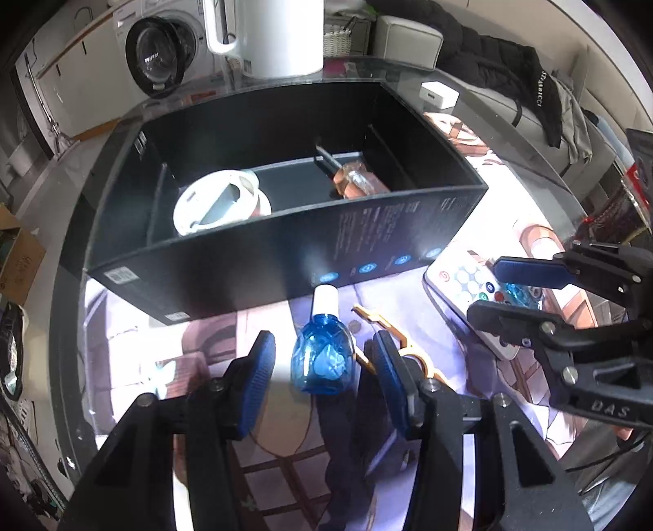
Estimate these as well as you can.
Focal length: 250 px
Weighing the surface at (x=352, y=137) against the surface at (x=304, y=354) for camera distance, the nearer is the surface at (x=304, y=354).
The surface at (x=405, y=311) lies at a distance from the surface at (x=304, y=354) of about 0.065 m.
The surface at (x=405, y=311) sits 0.140 m from the camera.
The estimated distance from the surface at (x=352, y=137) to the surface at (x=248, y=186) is 0.108 m.
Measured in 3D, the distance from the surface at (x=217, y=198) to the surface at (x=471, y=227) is 0.181 m.
